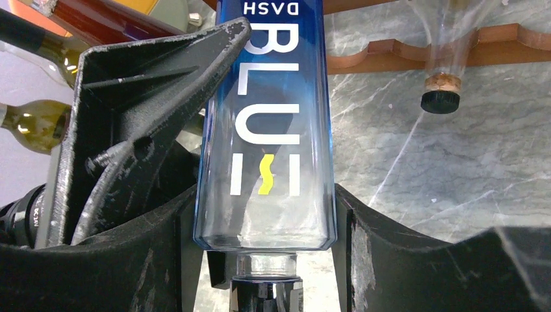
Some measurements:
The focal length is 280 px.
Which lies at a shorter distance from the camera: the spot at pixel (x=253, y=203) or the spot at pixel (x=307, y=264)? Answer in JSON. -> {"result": "spot at pixel (x=253, y=203)"}
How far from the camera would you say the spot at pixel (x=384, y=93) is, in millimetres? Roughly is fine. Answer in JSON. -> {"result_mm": 313}
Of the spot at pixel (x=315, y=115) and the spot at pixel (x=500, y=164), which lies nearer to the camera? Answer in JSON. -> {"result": "spot at pixel (x=315, y=115)"}
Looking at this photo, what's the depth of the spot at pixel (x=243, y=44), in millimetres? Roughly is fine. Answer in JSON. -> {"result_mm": 136}
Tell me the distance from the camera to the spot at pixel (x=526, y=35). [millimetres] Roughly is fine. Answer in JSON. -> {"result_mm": 225}
